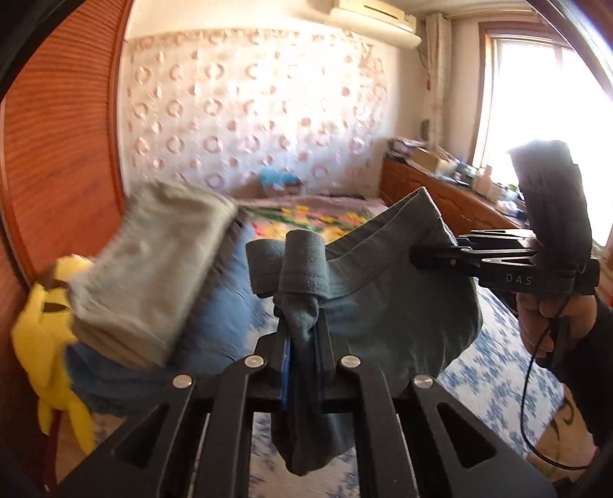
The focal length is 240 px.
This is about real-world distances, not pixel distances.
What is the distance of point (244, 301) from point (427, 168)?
1.89m

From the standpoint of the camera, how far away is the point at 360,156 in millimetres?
2001

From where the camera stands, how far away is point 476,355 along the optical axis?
0.830 ft

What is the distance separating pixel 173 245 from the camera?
0.625ft

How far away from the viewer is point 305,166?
6.447ft

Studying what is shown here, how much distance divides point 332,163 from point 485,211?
4.385 ft

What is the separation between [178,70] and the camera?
3.971ft

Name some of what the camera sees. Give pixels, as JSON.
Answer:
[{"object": "pants", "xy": [383, 307]}]

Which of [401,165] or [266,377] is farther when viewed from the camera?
[401,165]

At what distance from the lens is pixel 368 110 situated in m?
1.77

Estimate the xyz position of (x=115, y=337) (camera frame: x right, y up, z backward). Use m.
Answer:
(-0.129, -0.056, -0.114)

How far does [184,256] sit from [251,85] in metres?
1.88

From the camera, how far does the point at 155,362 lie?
0.12 m

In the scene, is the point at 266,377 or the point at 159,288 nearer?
the point at 266,377

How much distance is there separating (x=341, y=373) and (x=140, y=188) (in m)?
0.26

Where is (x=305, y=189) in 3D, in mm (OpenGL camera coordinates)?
(3, 585, -2063)

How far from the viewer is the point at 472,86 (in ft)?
4.02
